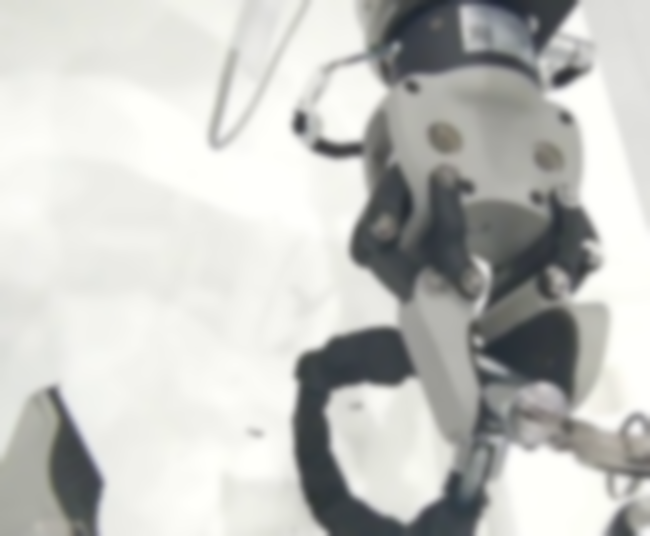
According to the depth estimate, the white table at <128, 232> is forty-seven centimetres from the camera.
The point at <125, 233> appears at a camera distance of forty-seven centimetres.
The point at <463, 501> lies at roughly eighteen centimetres from the camera.
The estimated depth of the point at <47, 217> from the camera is forty-seven centimetres.
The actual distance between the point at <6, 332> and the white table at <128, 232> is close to twelve centimetres.
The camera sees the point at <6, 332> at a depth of forty-three centimetres.
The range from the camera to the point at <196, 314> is forty-five centimetres.
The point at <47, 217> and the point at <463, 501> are forty-one centimetres apart.
